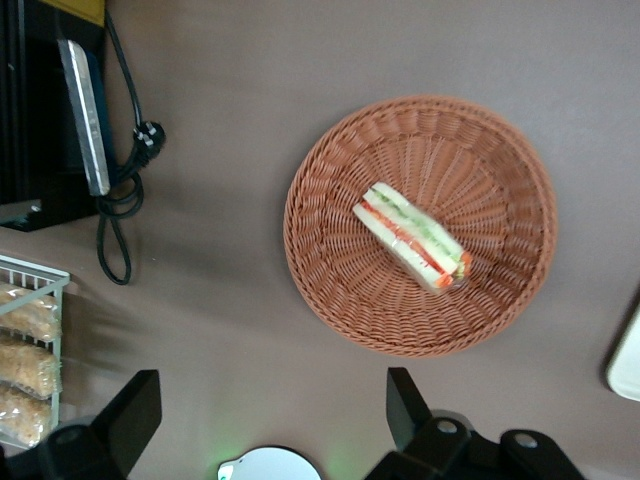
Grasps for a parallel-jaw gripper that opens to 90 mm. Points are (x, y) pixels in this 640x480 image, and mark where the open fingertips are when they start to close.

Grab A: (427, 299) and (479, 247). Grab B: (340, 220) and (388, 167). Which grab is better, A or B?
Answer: A

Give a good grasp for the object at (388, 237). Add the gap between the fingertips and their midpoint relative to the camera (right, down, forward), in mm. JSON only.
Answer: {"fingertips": [[419, 299], [475, 235]], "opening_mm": 82, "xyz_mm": [121, 23, 377]}

